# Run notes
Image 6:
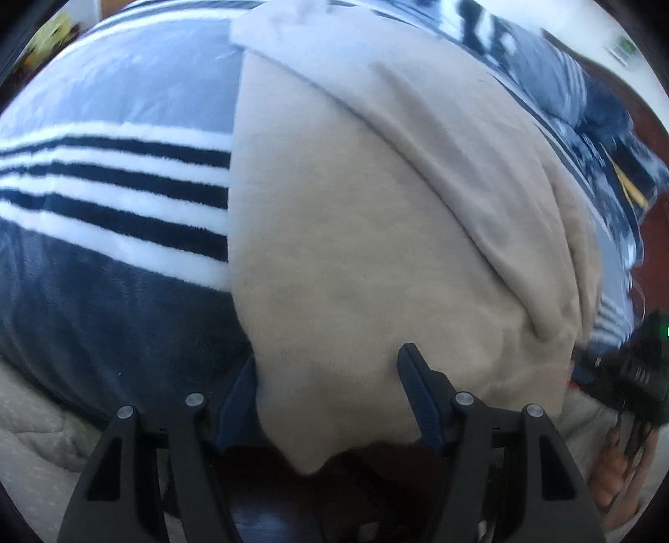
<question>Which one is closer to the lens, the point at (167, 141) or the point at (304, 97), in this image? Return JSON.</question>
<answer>{"result": "point at (167, 141)"}</answer>
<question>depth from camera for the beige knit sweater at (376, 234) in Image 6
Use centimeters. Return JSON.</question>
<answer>{"result_cm": 14.5}</answer>
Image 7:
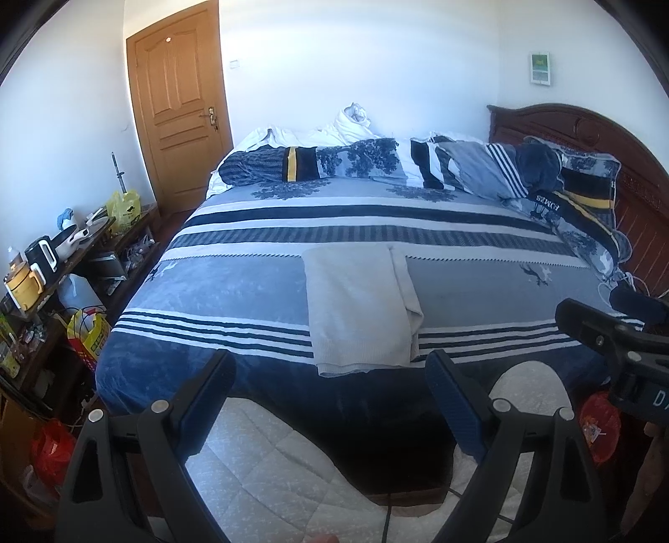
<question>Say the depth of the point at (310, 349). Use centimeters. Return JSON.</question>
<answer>{"result_cm": 48.0}</answer>
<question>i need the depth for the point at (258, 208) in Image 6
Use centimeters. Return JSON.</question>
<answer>{"result_cm": 13.5}</answer>
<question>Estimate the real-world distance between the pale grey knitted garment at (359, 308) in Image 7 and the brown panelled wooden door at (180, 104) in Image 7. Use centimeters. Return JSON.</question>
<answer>{"result_cm": 237.6}</answer>
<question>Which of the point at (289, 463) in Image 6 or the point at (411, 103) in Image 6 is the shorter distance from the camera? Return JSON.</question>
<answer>{"result": "point at (289, 463) in Image 6"}</answer>
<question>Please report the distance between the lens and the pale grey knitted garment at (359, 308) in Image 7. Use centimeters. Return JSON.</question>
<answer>{"result_cm": 50.7}</answer>
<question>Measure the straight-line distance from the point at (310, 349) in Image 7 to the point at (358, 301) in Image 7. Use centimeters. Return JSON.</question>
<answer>{"result_cm": 13.5}</answer>
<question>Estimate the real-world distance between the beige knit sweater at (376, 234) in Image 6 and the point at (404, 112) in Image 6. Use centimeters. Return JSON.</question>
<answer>{"result_cm": 11.6}</answer>
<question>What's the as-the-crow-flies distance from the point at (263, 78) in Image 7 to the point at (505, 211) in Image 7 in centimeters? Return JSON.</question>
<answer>{"result_cm": 197.4}</answer>
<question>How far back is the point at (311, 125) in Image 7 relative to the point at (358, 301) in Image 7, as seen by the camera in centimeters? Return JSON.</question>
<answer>{"result_cm": 133.5}</answer>
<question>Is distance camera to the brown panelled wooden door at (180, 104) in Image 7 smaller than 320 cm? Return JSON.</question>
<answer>{"result": true}</answer>
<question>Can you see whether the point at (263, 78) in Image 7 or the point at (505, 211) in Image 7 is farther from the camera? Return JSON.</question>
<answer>{"result": "point at (263, 78) in Image 7"}</answer>
